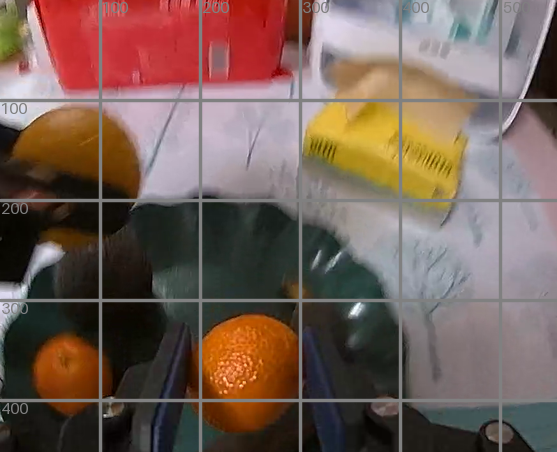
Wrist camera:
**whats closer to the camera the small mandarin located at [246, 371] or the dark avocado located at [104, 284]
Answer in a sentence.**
Comparing how far the small mandarin located at [246, 371] and the dark avocado located at [104, 284] are from the camera, the nearer is the small mandarin.

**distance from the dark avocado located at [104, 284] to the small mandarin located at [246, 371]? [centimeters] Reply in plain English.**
Straight-line distance, the dark avocado located at [104, 284] to the small mandarin located at [246, 371]: 12.1 cm.

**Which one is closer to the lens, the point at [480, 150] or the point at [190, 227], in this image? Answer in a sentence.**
Measured from the camera, the closer of the point at [480, 150] and the point at [190, 227] is the point at [190, 227].

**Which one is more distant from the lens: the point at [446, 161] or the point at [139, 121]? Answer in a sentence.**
Between the point at [446, 161] and the point at [139, 121], the one lying at greater depth is the point at [139, 121].

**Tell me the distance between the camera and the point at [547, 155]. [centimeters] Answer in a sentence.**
From the viewpoint of this photo, the point at [547, 155] is 41.6 cm away.

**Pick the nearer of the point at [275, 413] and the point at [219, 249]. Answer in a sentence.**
Between the point at [275, 413] and the point at [219, 249], the one more in the foreground is the point at [275, 413].

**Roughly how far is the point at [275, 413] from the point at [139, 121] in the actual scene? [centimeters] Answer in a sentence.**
From the point at [275, 413] to the point at [139, 121] it is 34.8 cm.

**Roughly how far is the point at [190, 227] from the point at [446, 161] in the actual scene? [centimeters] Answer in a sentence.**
distance from the point at [190, 227] to the point at [446, 161] is roughly 20.2 cm

